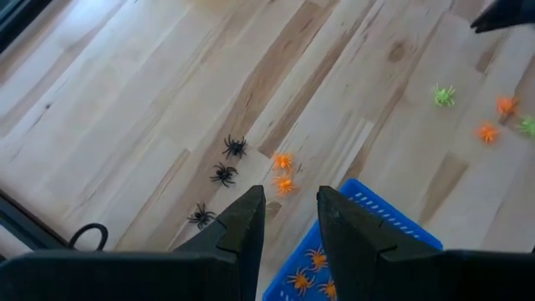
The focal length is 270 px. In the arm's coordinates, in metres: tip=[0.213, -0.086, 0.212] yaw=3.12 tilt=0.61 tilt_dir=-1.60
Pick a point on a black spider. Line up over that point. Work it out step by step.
Black spider: at (223, 174)
Going straight down, the gripper lands at: (277, 215)
Offset right in the image ≈ -0.067 m
Offset up in the image ≈ 0.051 m
Image right, in the arm's axes = (cos(yaw), sin(yaw)) = (cos(3.12), sin(3.12)) = (-1.000, 0.022)
Image up, in the arm's axes = (-sin(yaw), cos(yaw)) = (-0.022, -1.000)
Move = offset right × image right + offset up × image up = -0.067 × (-1.000, 0.022) + 0.051 × (-0.022, -1.000) = (0.066, -0.052) m
Target = tip + move = (0.213, -0.086) + (0.066, -0.052) = (0.279, -0.138) m
Length of the move = √(0.066² + (-0.052)²) = 0.084 m
Lined up already (within 0.02 m)? 0.084 ≥ 0.02, so no
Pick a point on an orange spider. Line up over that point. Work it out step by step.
Orange spider: at (299, 280)
Going straight down, the gripper lands at: (277, 215)
Offset right in the image ≈ 0.024 m
Offset up in the image ≈ -0.072 m
Image right, in the arm's axes = (cos(yaw), sin(yaw)) = (cos(3.12), sin(3.12)) = (-1.000, 0.022)
Image up, in the arm's axes = (-sin(yaw), cos(yaw)) = (-0.022, -1.000)
Move = offset right × image right + offset up × image up = 0.024 × (-1.000, 0.022) + (-0.072) × (-0.022, -1.000) = (-0.022, 0.073) m
Target = tip + move = (0.213, -0.086) + (-0.022, 0.073) = (0.191, -0.013) m
Length of the move = √((-0.022)² + 0.073²) = 0.076 m
Lined up already (within 0.02 m)? 0.076 ≥ 0.02, so no
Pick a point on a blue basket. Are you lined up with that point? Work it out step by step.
Blue basket: at (357, 191)
Going straight down, the gripper lands at: (277, 215)
Offset right in the image ≈ 0.081 m
Offset up in the image ≈ 0.022 m
Image right, in the arm's axes = (cos(yaw), sin(yaw)) = (cos(3.12), sin(3.12)) = (-1.000, 0.022)
Image up, in the arm's axes = (-sin(yaw), cos(yaw)) = (-0.022, -1.000)
Move = offset right × image right + offset up × image up = 0.081 × (-1.000, 0.022) + 0.022 × (-0.022, -1.000) = (-0.081, -0.020) m
Target = tip + move = (0.213, -0.086) + (-0.081, -0.020) = (0.132, -0.106) m
Length of the move = √((-0.081)² + (-0.020)²) = 0.083 m
Lined up (within 0.02 m)? 0.083 ≥ 0.02, so no
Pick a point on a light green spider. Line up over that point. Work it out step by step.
Light green spider: at (443, 94)
Going straight down, the gripper lands at: (277, 215)
Offset right in the image ≈ 0.222 m
Offset up in the image ≈ 0.154 m
Image right, in the arm's axes = (cos(yaw), sin(yaw)) = (cos(3.12), sin(3.12)) = (-1.000, 0.022)
Image up, in the arm's axes = (-sin(yaw), cos(yaw)) = (-0.022, -1.000)
Move = offset right × image right + offset up × image up = 0.222 × (-1.000, 0.022) + 0.154 × (-0.022, -1.000) = (-0.225, -0.149) m
Target = tip + move = (0.213, -0.086) + (-0.225, -0.149) = (-0.012, -0.235) m
Length of the move = √((-0.225)² + (-0.149)²) = 0.270 m
Lined up already (within 0.02 m)? 0.270 ≥ 0.02, so no
